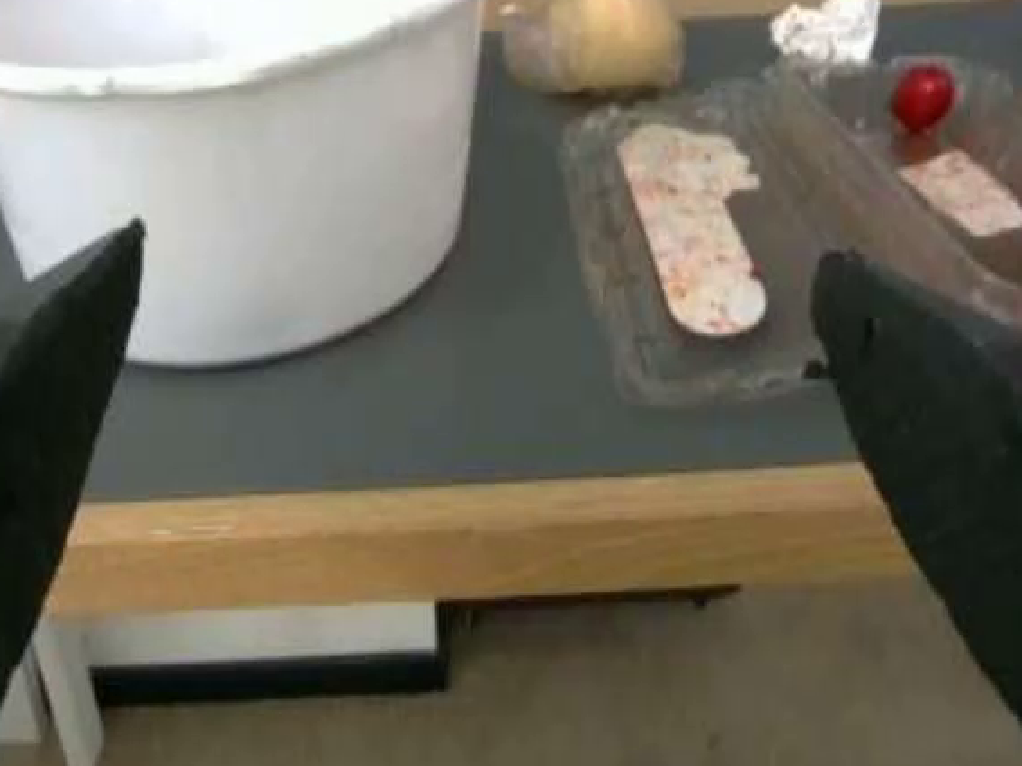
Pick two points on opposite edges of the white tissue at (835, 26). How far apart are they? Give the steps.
True size ≈ 6.1 cm
Opposite edges: (770, 26), (877, 26)
Size in pixels = 877 − 770 = 107 px
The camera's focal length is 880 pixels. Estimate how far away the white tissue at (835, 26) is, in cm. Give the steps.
Distance from the camera = focal length × true size ÷ size in pixels = 880 × 6.1 ÷ 107 = 50.2 cm
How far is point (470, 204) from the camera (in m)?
0.417
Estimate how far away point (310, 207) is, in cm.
27.7
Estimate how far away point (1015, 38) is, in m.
0.541
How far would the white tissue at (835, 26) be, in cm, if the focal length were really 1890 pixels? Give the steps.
Distance from the camera = focal length × true size ÷ size in pixels = 1890 × 6.1 ÷ 107 = 107.7 cm
